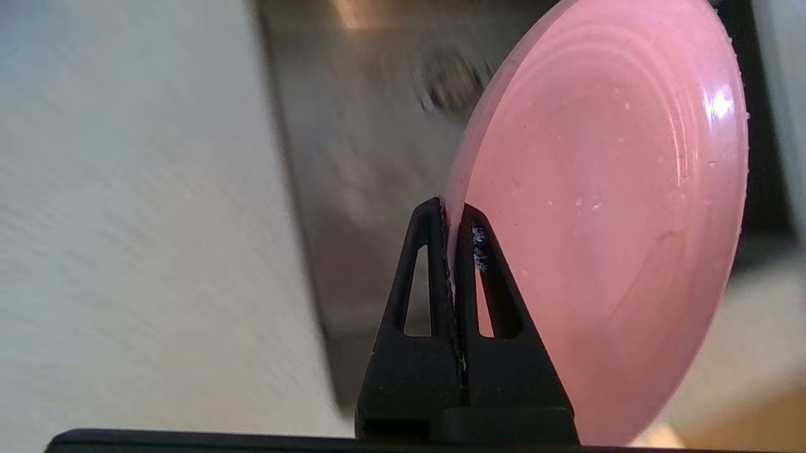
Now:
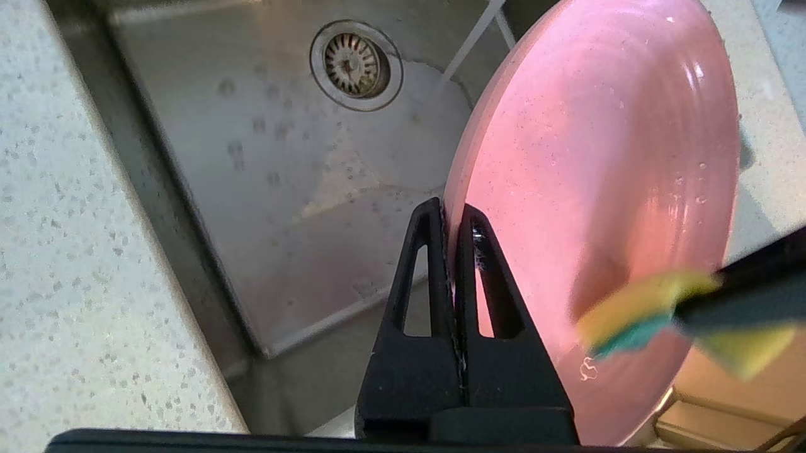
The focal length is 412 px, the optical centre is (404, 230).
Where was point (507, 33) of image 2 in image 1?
hidden
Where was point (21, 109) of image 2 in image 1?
[206, 82]
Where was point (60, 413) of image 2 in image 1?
[196, 326]
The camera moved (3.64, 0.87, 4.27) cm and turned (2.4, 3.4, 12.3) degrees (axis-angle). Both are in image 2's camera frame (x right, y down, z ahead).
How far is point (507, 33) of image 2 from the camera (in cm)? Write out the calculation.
Same point in image 1: hidden, so can't triangulate
Estimated depth ≈ 55.9 cm
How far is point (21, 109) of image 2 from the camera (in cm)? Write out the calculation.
Same point in image 1: (206, 82)
Lens distortion: small
Corrected for the turn = (206, 82) rotated by (-2.4, -3.4, -12.3) degrees = (152, 145)
Shift in x = 152 - 21 = 131 px
Pixels from centre = 152 - 404 = -252 px
Depth = (focal length × move right - pixels from centre × move ahead) / shift = (412 × 3.64 - (-252) × 4.27) / 131 = (1499.68 - (-1076.04)) / 131 = 2575.72 / 131 = 19.7 cm
